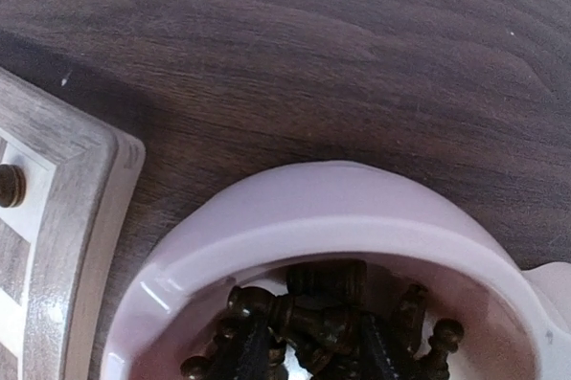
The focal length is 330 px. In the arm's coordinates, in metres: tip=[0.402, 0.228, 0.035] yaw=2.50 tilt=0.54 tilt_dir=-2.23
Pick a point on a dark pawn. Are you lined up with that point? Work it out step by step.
Dark pawn: at (340, 280)
Spot straight below the gripper: (315, 332)
Gap right in the image ≈ 0.007 m
Gap up in the image ≈ 0.018 m
Image right, in the arm's axes = (cos(yaw), sin(yaw)) = (cos(2.50), sin(2.50)) = (-0.801, 0.598)
Image up, in the arm's axes = (-sin(yaw), cos(yaw)) = (-0.598, -0.801)
Move = gap right × image right + gap up × image up = 0.007 × (-0.801, 0.598) + 0.018 × (-0.598, -0.801) = (-0.016, -0.010) m
Goal = tip + move = (0.402, 0.228) + (-0.016, -0.010) = (0.386, 0.218) m
Distance to move = √((-0.016)² + (-0.010)²) = 0.019 m
Lined up (within 0.02 m)? 0.019 < 0.02, so yes
